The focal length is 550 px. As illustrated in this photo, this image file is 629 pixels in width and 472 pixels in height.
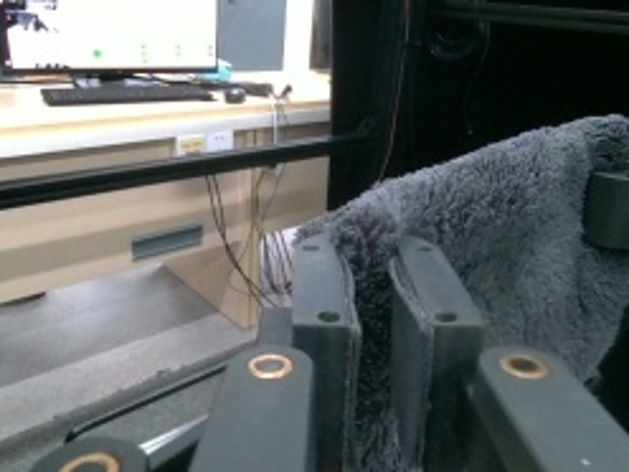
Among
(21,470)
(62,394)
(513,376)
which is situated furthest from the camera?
(62,394)

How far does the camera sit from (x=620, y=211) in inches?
6.84

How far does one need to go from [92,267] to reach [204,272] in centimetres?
55.1

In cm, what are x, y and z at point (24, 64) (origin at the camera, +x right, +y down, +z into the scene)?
(-76.6, -45.2, 144.2)

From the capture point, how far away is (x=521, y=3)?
1.234 m

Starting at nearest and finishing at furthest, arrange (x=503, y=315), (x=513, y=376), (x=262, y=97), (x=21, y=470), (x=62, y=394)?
(x=513, y=376) → (x=503, y=315) → (x=21, y=470) → (x=62, y=394) → (x=262, y=97)

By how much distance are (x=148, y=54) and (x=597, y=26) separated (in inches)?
46.24

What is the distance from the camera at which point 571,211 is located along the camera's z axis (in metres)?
0.178

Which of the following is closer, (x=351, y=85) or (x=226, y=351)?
(x=351, y=85)

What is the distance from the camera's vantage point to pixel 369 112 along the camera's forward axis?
1.403 m

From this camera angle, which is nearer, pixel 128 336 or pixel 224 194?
pixel 224 194

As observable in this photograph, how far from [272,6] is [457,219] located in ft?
17.262

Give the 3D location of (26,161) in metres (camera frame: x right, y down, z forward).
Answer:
(-0.617, -0.160, 1.169)

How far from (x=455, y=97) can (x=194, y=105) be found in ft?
2.247

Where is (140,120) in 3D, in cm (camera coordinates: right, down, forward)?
(-42.0, -27.9, 133.1)

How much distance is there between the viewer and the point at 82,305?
6.097 feet

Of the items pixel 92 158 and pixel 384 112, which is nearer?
pixel 92 158

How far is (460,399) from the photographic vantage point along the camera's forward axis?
0.251ft

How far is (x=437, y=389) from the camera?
3.05 inches

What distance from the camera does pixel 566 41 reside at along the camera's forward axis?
1190mm

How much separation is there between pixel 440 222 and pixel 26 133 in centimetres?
124.0

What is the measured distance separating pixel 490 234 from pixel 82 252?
53.79 inches

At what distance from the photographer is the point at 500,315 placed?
168 millimetres
